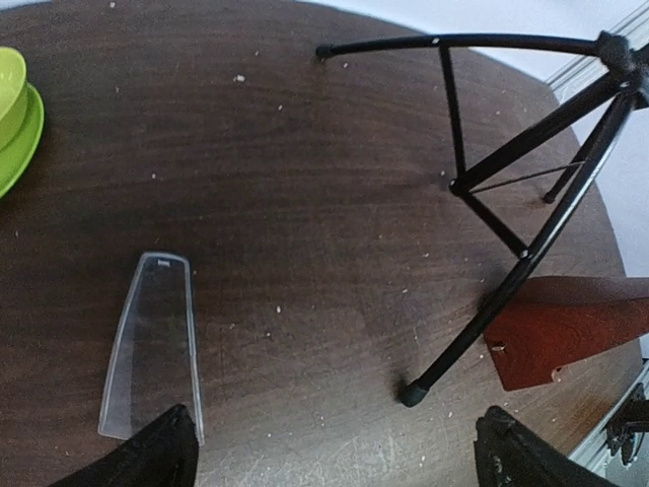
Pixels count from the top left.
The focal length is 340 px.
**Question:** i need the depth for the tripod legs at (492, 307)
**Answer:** 0.23m

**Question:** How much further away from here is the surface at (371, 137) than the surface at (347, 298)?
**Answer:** 0.07m

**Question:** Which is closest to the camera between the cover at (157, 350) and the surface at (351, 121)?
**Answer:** The cover at (157, 350)

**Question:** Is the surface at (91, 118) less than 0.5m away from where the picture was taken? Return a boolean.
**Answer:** True

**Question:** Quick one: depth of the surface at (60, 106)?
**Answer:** 0.23m

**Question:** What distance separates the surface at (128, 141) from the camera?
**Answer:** 0.25m

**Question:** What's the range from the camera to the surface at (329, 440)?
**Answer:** 0.25m

